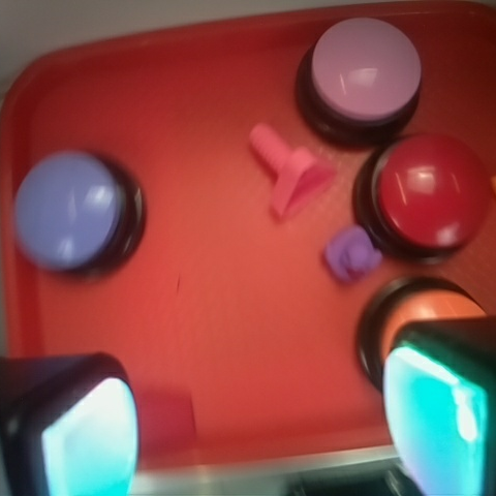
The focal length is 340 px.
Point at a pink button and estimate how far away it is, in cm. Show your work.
Position in the image: (366, 62)
Opposite edges: (312, 69), (420, 69)
Span in the image = 420 - 312 = 108 px
Actual span ≈ 6.8 cm
Depth = focal length · actual span / span in the image = 340 · 6.8 / 108 = 21.4 cm
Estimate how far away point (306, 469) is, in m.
0.219
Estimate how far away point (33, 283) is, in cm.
23.3
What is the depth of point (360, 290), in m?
0.231
